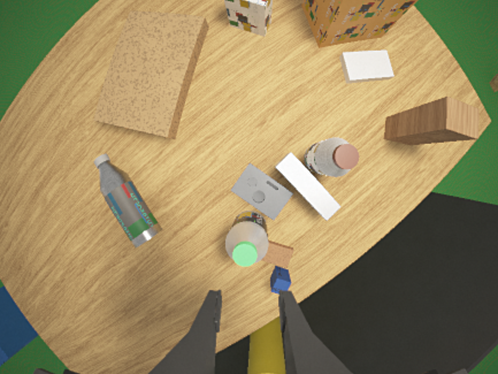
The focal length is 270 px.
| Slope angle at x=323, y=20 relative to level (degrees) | 90° |
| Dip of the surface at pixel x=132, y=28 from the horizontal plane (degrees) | 0° |
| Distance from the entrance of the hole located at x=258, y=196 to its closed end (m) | 0.01 m |
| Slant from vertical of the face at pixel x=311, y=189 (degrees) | 90° |
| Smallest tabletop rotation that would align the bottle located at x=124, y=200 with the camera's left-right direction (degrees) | 56° |
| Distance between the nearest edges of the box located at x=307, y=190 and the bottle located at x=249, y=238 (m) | 0.07 m |
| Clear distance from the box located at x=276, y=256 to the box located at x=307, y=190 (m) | 0.08 m |
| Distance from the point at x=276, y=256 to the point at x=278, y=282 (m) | 0.05 m |
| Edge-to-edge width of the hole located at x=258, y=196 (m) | 0.02 m |
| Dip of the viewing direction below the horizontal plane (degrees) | 84° |
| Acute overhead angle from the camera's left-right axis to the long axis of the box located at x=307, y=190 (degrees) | 46° |
